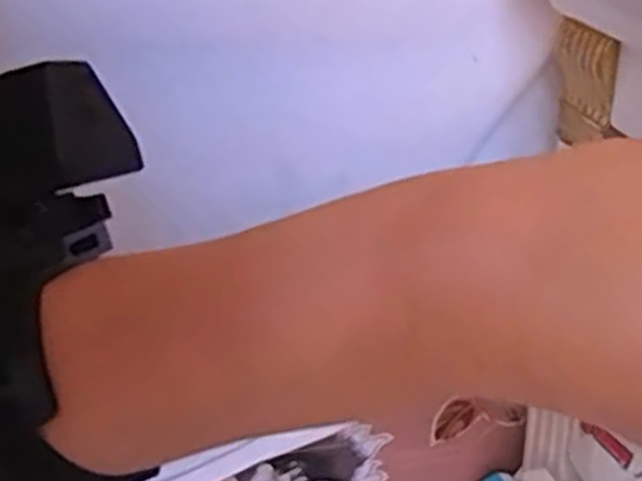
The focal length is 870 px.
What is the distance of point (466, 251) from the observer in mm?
175

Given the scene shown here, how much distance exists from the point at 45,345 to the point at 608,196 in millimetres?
124

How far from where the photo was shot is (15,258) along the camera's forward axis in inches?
8.73

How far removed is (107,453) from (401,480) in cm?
35.5

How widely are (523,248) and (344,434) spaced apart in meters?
0.363

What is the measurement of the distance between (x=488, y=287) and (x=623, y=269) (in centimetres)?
2.8

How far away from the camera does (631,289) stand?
0.518ft

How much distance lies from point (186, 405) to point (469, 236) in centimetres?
7.6

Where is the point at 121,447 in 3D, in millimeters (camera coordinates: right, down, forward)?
(-44, 48, 211)

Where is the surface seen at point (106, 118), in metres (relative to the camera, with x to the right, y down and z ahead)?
(-0.051, -0.030, 0.237)

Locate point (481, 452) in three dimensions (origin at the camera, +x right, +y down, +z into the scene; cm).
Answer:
(10.4, 13.6, 53.8)

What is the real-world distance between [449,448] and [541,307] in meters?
0.387

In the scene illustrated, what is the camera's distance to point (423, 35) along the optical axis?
46.4 centimetres

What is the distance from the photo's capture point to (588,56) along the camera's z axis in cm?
39.3

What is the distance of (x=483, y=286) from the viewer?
17.3 centimetres

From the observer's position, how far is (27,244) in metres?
0.224

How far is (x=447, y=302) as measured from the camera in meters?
0.178

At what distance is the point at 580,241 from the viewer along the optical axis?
0.165 meters
